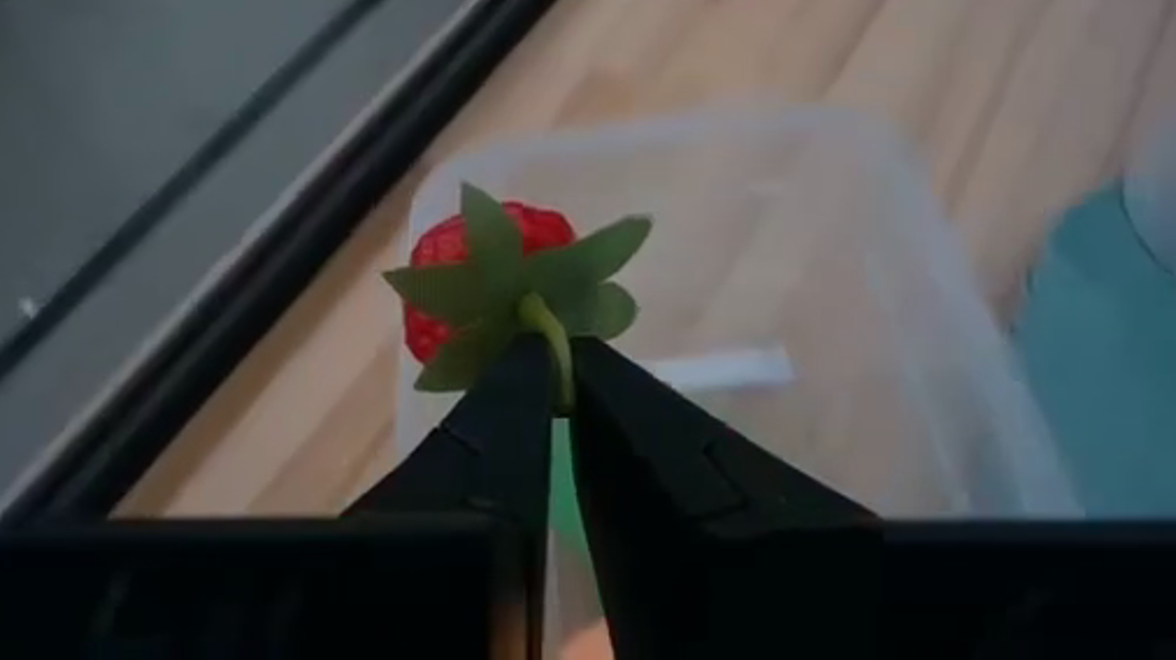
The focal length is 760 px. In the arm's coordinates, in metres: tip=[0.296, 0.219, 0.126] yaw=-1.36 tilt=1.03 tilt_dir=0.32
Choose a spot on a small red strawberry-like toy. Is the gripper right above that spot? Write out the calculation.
Small red strawberry-like toy: pixel (482, 277)
Where the gripper would land: (615, 602)
Error right in the image ≈ -0.012 m
Error up in the image ≈ 0.021 m
Image right, in the arm's axes = (cos(yaw), sin(yaw)) = (cos(-1.36), sin(-1.36)) = (0.209, -0.978)
Image up, in the arm's axes = (-sin(yaw), cos(yaw)) = (0.978, 0.209)
Move = error right · image right + error up · image up = -0.012 · (0.209, -0.978) + 0.021 · (0.978, 0.209) = (0.018, 0.016) m
New position = tip + move = (0.296, 0.219) + (0.018, 0.016) = (0.314, 0.235) m
Length of the move = √(0.018² + 0.016²) = 0.024 m
Lined up (within 0.02 m)? 0.024 ≥ 0.02, so no
